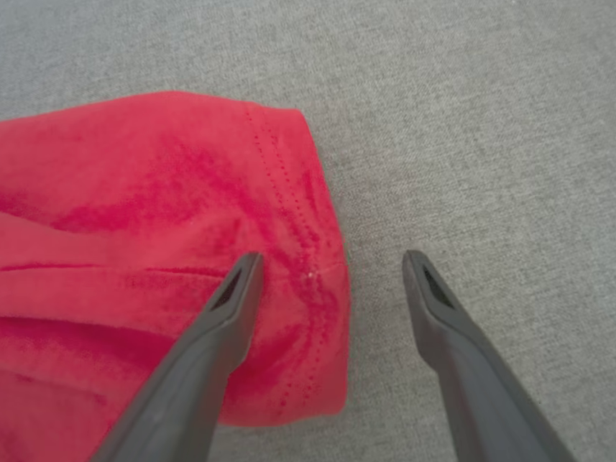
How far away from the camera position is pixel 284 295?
0.111 meters

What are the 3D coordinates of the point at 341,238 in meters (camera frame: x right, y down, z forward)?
(0.011, 0.003, 0.113)

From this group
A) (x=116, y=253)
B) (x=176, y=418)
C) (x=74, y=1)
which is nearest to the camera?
(x=176, y=418)

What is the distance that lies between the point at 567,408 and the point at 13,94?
0.252 meters

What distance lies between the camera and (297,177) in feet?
0.387

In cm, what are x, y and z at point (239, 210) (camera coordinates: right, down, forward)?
(-2.3, -0.7, 12.2)

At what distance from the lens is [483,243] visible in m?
0.108

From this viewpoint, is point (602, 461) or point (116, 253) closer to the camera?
point (602, 461)

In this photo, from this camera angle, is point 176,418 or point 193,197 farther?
point 193,197

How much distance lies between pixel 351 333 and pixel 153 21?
166 mm

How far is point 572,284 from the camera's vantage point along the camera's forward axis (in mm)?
99

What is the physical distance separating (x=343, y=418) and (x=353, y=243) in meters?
0.054

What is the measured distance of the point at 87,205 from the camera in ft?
0.437

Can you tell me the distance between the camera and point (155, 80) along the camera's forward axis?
156mm

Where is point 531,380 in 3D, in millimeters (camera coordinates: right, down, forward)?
(66, 44, 94)

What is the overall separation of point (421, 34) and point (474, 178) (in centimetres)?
6.7

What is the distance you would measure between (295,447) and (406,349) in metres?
0.045

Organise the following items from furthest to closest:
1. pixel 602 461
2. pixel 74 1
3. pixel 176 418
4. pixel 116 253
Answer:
pixel 74 1 → pixel 116 253 → pixel 602 461 → pixel 176 418

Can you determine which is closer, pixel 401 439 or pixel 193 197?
pixel 401 439

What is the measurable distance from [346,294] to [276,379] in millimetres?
33

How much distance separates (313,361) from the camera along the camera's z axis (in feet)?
0.333

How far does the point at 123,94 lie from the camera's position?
15.6 centimetres

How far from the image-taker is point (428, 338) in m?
0.080
